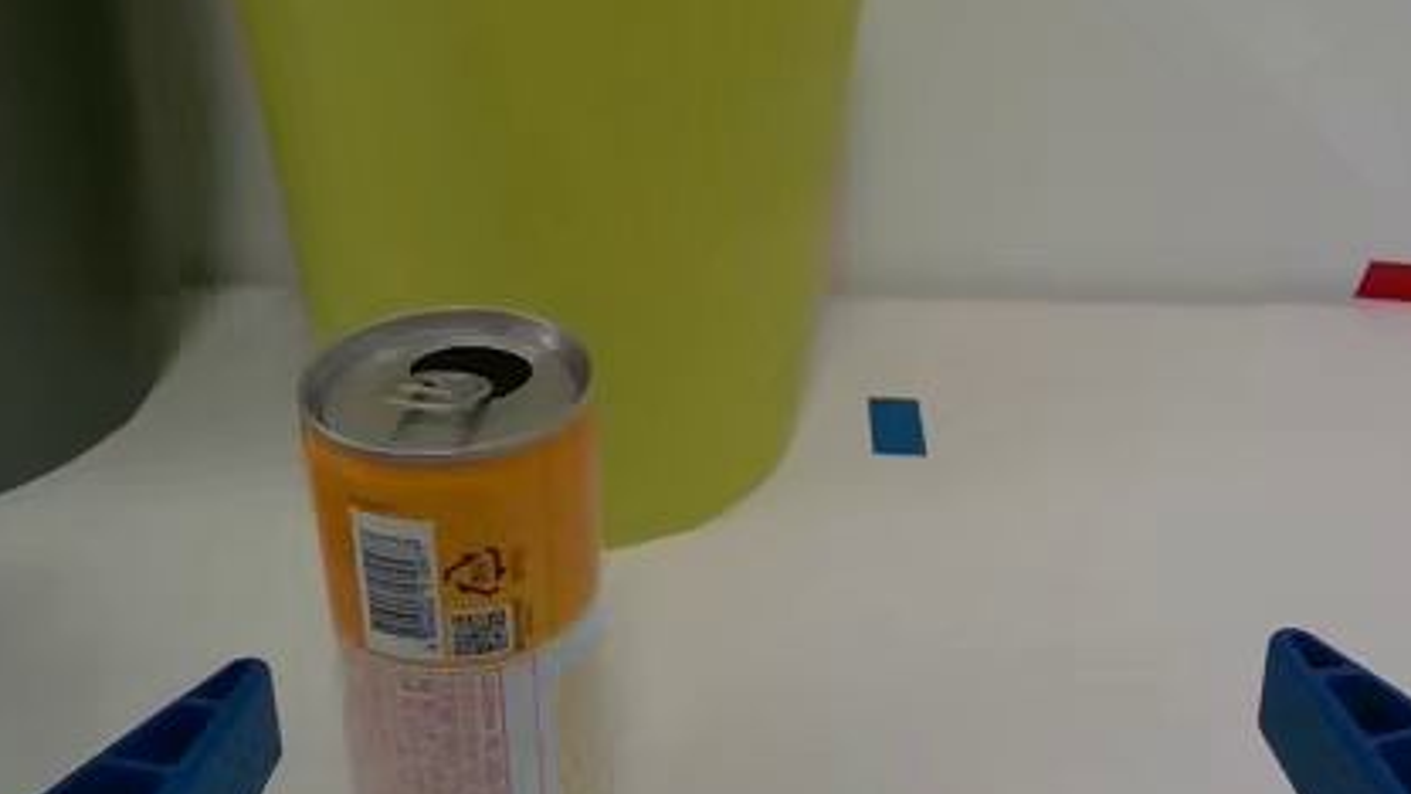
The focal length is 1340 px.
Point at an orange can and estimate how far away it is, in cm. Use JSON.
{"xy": [452, 493], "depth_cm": 22.0}
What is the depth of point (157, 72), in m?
0.509
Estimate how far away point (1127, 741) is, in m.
0.348
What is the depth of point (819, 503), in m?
0.437
